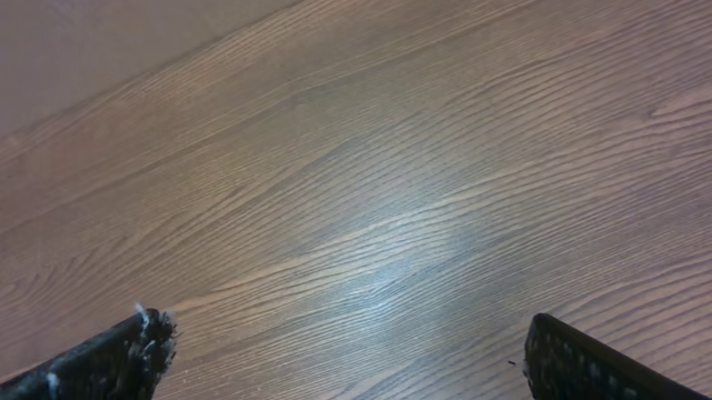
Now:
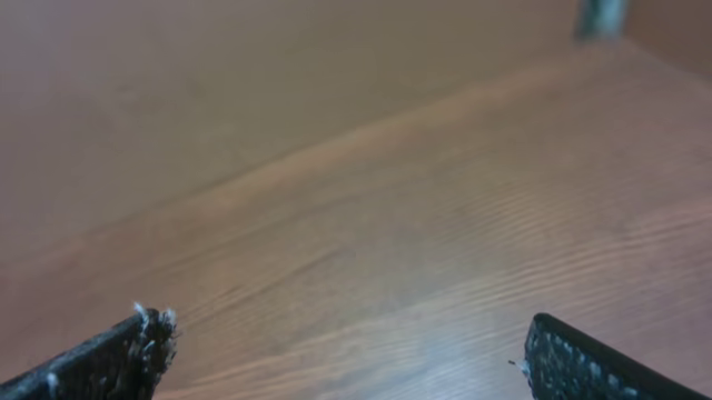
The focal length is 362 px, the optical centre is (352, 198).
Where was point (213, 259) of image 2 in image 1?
[201, 157]
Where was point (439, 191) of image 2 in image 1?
[460, 70]
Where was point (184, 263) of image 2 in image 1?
[166, 163]
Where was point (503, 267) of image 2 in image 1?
[530, 158]
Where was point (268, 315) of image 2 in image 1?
[284, 216]
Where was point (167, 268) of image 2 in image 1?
[147, 169]
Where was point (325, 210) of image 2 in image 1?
[327, 94]
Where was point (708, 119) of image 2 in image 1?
out of view
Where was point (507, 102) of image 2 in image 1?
out of view
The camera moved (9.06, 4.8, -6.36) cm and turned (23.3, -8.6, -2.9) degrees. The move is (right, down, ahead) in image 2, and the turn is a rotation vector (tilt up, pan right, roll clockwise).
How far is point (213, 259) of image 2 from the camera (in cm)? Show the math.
In image 1: (201, 157)
Lens distortion: small
Corrected for the turn = (201, 157) rotated by (-23.3, 8.6, 2.9) degrees = (257, 300)
Shift in x = 257 - 213 = 44 px
Pixels from centre = 257 - 352 = -95 px
Depth = (focal length × move right - pixels from centre × move ahead) / shift = (362 × 9.06 - (-95) × (-6.36)) / 44 = (3279.72 - 604.2) / 44 = 2675.52 / 44 = 60.8 cm
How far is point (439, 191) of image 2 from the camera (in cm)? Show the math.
In image 1: (460, 70)
Lens distortion: small
Corrected for the turn = (460, 70) rotated by (-23.3, 8.6, 2.9) degrees = (518, 227)
Shift in x = 518 - 439 = 79 px
Pixels from centre = 518 - 352 = 166 px
Depth = (focal length × move right - pixels from centre × move ahead) / shift = (362 × 9.06 - 166 × (-6.36)) / 79 = (3279.72 - (-1055.76)) / 79 = 4335.48 / 79 = 54.9 cm
